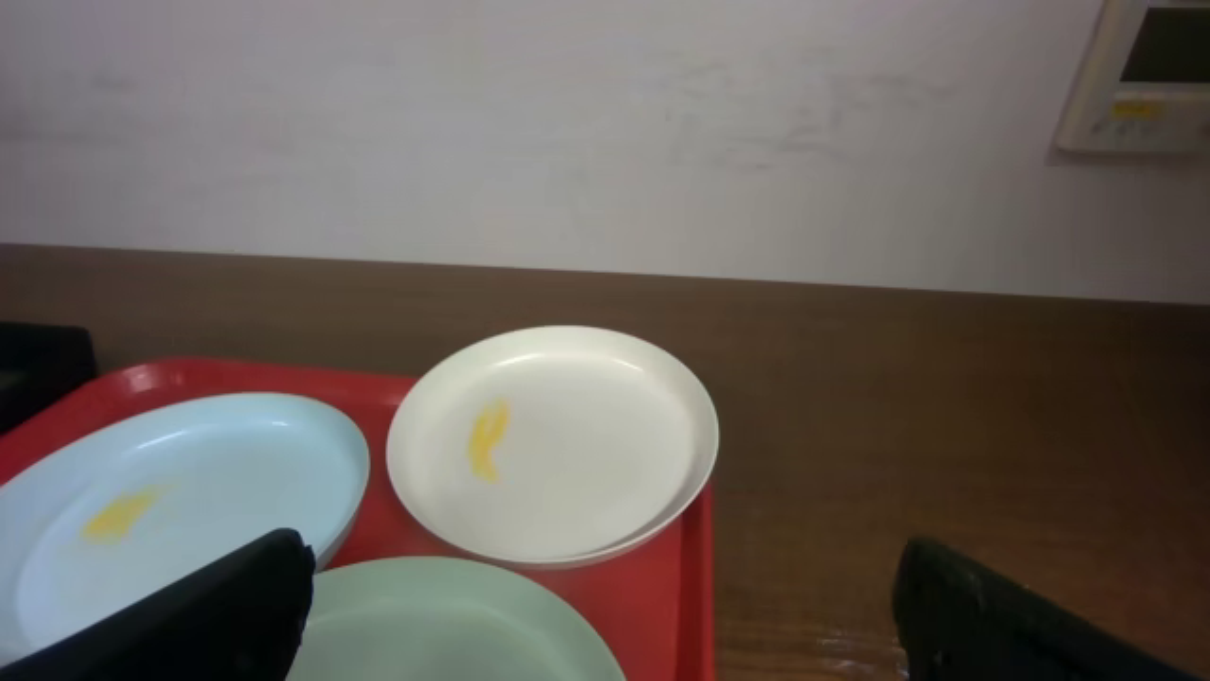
[request] How wide is the white plate @ (553, 490), so I know how far to open the claw?
[reply] 182 mm.
[request] How distant is the pale green plate @ (418, 617) from the white plate @ (553, 490)?
[reply] 96 mm.
[request] How far into the scene is the pale green plate @ (418, 617), counting from the camera?
[reply] 268 mm.
[request] At what distance from the camera does the red tray @ (639, 594) appear?
[reply] 283 mm.
[request] Please tell me the depth of the white plate @ (553, 490) as seen from the camera.
[reply] 337 mm.
